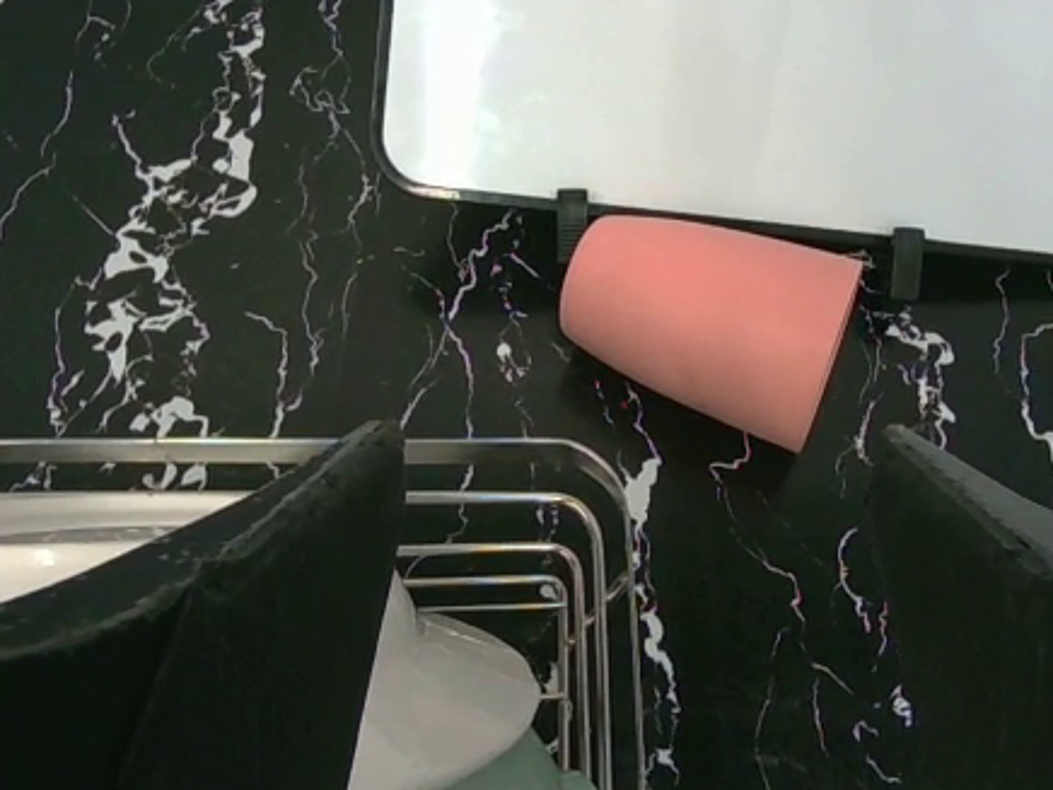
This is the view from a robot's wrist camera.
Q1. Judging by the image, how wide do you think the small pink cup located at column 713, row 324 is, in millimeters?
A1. I'd put it at 67 mm.

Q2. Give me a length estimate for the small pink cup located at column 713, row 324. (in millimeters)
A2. 107 mm, roughly.

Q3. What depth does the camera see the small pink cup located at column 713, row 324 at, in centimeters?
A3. I'd estimate 34.5 cm.

